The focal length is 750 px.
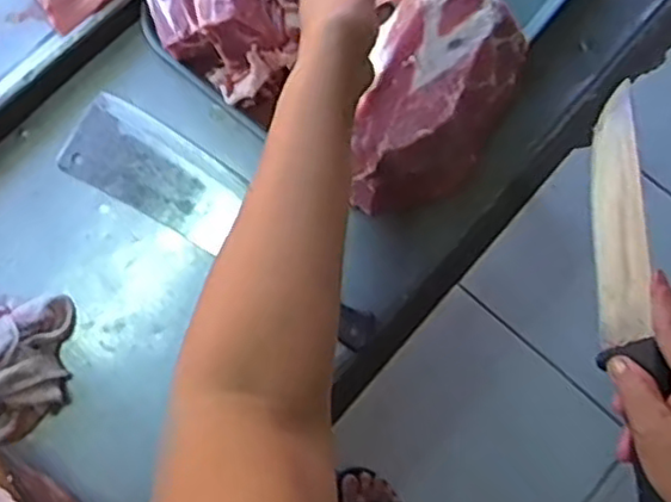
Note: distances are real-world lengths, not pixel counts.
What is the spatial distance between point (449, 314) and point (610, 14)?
0.732 metres

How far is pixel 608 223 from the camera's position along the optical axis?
0.585 meters

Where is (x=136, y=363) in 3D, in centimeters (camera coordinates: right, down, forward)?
(-19.2, 10.8, 72.3)

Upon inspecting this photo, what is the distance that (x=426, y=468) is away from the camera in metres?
1.426

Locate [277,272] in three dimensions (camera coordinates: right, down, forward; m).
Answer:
(-0.031, 0.011, 0.397)

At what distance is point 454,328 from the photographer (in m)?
1.443

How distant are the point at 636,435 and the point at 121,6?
592 mm

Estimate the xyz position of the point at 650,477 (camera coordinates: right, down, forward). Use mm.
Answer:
(199, 143, 519)

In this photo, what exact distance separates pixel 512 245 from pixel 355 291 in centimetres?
74.7

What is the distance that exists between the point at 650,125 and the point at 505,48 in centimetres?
102.2

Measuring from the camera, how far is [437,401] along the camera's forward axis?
1446mm

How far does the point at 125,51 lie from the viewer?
752 millimetres

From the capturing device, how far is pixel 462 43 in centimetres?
67.9

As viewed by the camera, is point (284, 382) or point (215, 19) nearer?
point (284, 382)

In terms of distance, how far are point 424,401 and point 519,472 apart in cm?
20.1

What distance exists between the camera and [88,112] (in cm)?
74.4

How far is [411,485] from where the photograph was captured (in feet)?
4.658

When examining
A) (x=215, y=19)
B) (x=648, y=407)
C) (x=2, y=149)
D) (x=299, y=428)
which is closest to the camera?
(x=299, y=428)

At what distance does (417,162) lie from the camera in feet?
2.232

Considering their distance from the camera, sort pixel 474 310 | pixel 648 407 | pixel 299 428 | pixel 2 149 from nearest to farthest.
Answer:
pixel 299 428 < pixel 648 407 < pixel 2 149 < pixel 474 310

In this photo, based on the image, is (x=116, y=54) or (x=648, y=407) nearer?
(x=648, y=407)

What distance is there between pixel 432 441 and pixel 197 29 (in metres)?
0.978

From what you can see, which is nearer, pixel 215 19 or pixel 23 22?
pixel 215 19
